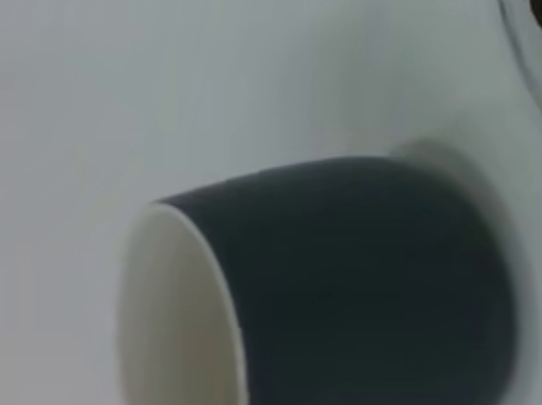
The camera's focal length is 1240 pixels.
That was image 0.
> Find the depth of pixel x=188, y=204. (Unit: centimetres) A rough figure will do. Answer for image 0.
about 32 cm
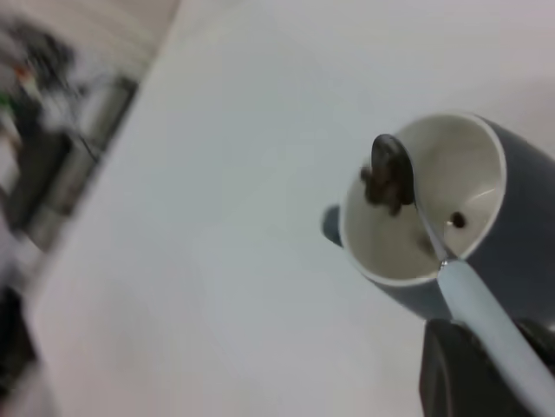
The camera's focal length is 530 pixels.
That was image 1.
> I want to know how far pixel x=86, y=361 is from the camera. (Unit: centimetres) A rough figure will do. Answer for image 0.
about 62 cm
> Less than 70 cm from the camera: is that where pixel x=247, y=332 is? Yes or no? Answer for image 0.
yes
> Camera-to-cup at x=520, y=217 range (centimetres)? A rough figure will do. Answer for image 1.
about 19 cm
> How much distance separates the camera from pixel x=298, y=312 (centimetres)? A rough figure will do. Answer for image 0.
about 30 cm
